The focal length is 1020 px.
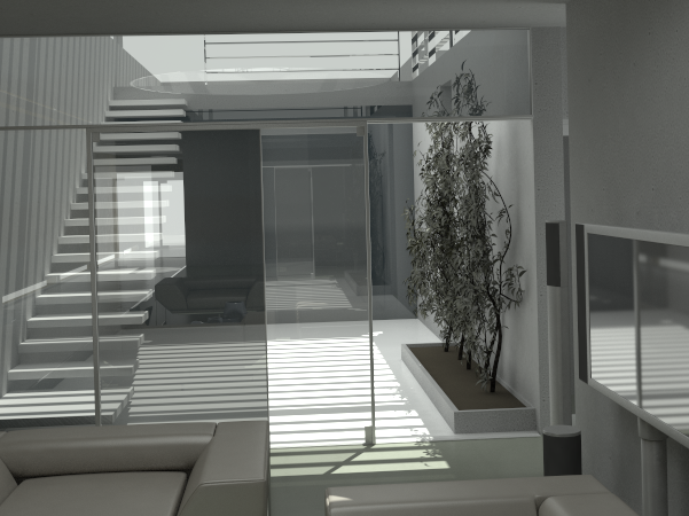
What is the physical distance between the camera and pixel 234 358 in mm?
6607

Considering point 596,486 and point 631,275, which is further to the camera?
point 631,275

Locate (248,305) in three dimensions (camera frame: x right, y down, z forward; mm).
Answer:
(-620, 305, 6589)

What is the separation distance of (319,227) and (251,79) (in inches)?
41.4

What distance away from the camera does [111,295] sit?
6.53 meters

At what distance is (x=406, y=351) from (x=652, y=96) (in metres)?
5.29

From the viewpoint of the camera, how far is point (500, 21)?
6.35 metres

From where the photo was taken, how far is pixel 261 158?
6.53 meters

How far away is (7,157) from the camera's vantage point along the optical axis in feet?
21.2

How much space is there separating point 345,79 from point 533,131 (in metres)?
1.29

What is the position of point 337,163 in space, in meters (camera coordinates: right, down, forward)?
(-0.04, -0.61, 6.57)

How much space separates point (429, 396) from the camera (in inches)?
317

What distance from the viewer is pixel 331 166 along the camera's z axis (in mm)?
6563

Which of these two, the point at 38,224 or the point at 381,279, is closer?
the point at 38,224

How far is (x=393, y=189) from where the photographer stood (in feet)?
41.9

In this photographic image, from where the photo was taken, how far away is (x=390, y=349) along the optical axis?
10550 millimetres

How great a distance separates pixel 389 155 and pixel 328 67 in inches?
245

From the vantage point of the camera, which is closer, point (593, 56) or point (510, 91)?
point (593, 56)

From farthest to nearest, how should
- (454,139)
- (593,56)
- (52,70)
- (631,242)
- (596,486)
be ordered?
(454,139)
(52,70)
(593,56)
(631,242)
(596,486)

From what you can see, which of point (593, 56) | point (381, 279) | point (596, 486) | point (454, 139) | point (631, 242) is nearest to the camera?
point (596, 486)

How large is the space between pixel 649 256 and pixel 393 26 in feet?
9.87

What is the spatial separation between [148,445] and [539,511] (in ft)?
6.17

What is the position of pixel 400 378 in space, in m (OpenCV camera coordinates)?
(0.49, 1.05, 8.90)
